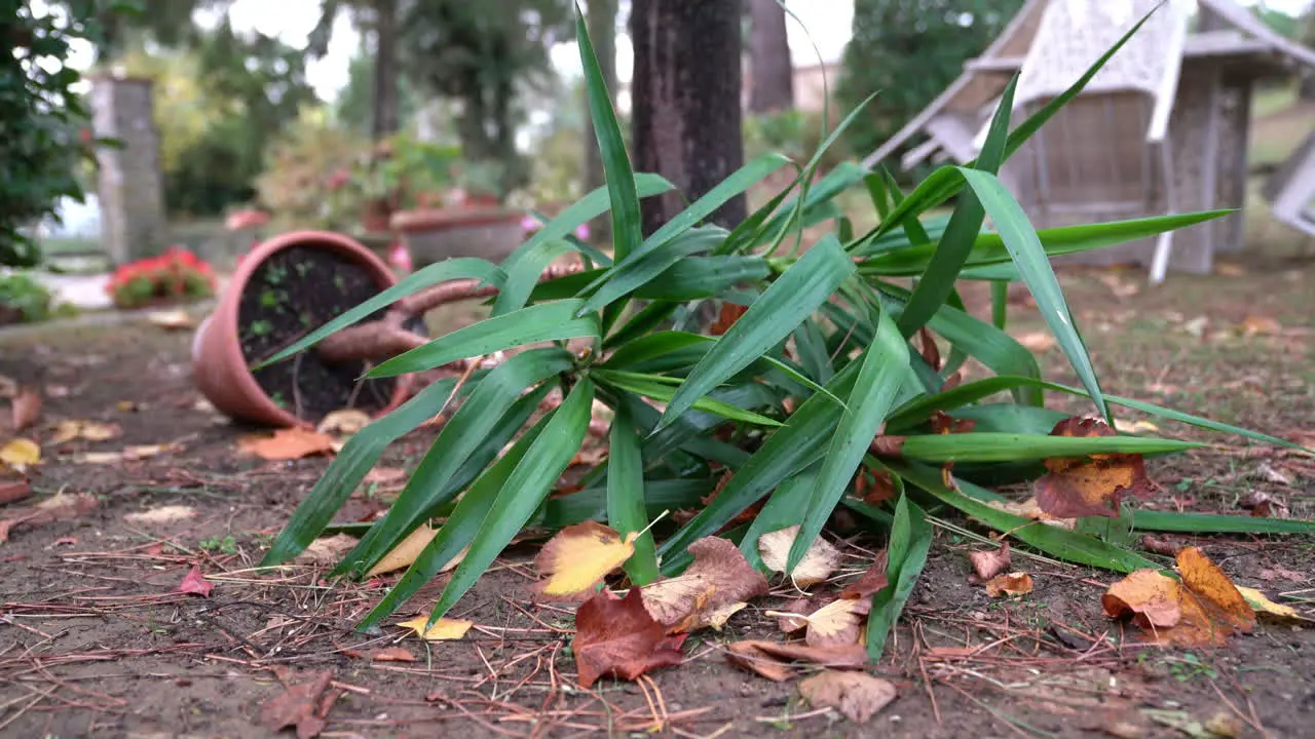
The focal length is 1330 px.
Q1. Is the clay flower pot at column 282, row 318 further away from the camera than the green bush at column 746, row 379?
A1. yep

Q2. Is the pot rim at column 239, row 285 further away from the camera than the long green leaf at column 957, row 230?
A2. yep

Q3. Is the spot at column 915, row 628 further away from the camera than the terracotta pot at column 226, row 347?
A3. nope

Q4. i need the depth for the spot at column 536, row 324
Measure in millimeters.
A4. about 1317 mm

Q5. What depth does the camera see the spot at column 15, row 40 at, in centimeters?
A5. about 207.6 cm

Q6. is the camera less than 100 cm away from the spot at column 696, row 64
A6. nope

